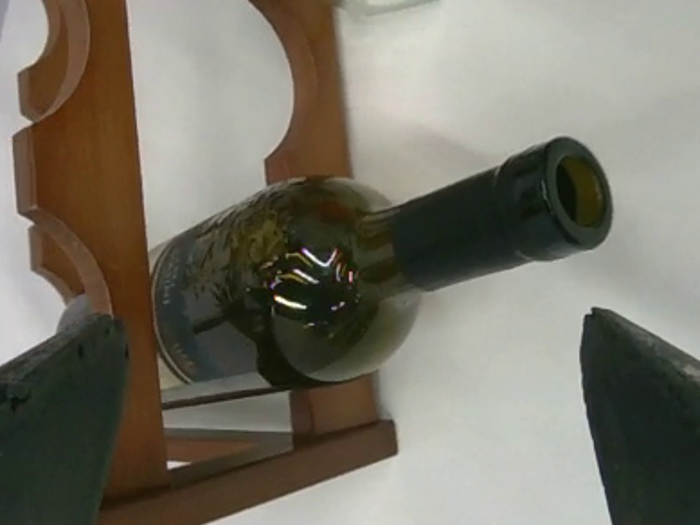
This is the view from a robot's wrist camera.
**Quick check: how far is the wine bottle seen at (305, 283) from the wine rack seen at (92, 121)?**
0.086 meters.

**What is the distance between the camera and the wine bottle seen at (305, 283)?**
0.250 meters.

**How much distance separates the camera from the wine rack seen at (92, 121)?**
0.250 meters.

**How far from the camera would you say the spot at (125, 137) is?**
0.257 meters.

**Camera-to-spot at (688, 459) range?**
0.101 meters.

